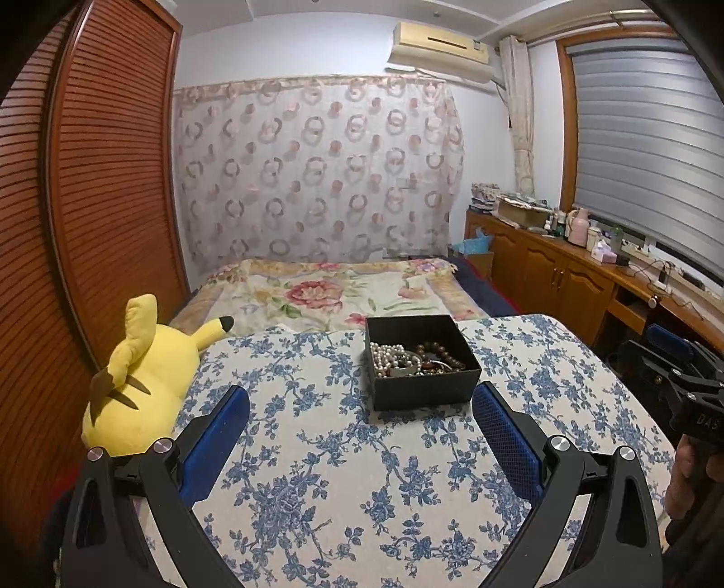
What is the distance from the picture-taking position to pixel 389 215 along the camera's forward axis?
216.2 centimetres

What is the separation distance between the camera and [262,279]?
1.318 m

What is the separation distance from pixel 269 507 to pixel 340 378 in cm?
20.0

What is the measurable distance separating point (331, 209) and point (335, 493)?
2.080 meters

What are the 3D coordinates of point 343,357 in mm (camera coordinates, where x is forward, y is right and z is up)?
(408, -27, -73)

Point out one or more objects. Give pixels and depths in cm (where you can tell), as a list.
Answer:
- pearl strand (390, 357)
- flower-cloth desk (316, 474): 24.2 cm

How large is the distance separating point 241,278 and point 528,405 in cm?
129.7

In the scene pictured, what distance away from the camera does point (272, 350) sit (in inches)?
16.52

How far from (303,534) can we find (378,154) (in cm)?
223.2

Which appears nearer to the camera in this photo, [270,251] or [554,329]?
[554,329]

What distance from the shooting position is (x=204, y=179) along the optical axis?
1739 millimetres

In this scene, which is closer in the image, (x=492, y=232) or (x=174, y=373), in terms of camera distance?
(x=174, y=373)

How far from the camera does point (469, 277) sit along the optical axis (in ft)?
4.638

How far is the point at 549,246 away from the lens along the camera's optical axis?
54.23 inches

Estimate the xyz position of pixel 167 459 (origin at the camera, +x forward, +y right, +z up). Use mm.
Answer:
(55, -55, -43)

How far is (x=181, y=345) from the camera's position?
0.569 metres

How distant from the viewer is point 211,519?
0.178 m

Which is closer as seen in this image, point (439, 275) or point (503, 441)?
point (503, 441)
